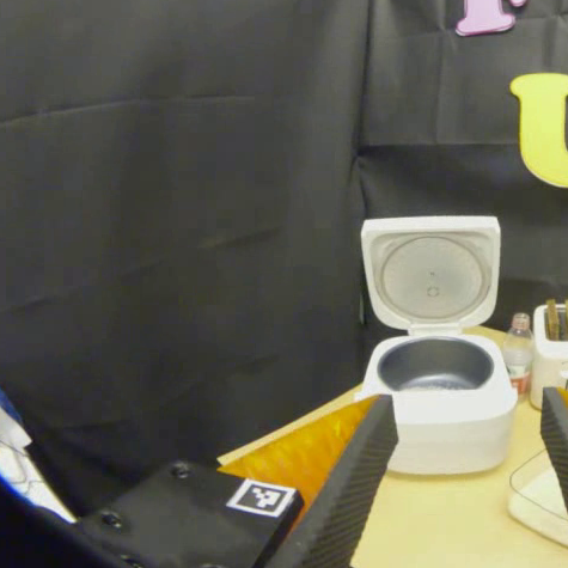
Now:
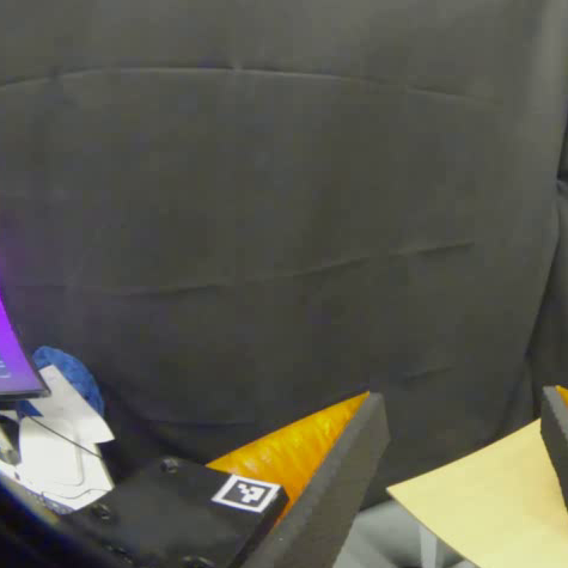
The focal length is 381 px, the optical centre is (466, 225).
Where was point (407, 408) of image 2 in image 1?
[253, 390]
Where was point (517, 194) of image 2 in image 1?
[310, 177]
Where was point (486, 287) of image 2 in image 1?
[295, 269]
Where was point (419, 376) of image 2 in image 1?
[253, 359]
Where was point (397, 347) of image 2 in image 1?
[223, 334]
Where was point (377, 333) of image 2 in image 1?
[199, 322]
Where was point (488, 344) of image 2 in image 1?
[316, 323]
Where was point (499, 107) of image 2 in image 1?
[279, 98]
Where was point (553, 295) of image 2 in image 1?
hidden
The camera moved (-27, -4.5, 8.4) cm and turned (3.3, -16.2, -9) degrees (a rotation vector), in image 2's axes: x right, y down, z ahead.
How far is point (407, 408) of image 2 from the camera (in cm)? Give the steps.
In image 1: (253, 390)
Lens distortion: too large to triangulate
Depth: about 92.8 cm
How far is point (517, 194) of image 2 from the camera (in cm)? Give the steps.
In image 1: (310, 177)
Lens distortion: too large to triangulate
Depth: about 108.1 cm
